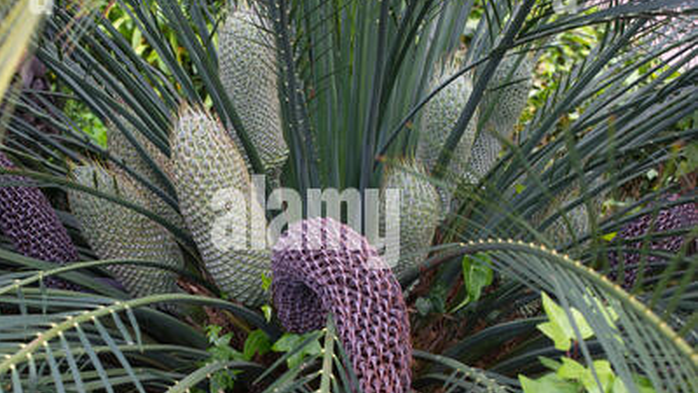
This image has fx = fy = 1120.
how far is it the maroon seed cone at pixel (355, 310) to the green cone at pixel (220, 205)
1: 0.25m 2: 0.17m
1
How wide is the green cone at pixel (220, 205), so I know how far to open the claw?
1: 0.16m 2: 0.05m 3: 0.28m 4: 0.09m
4
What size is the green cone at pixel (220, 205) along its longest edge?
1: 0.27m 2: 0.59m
1
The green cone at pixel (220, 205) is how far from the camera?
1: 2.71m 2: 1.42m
2
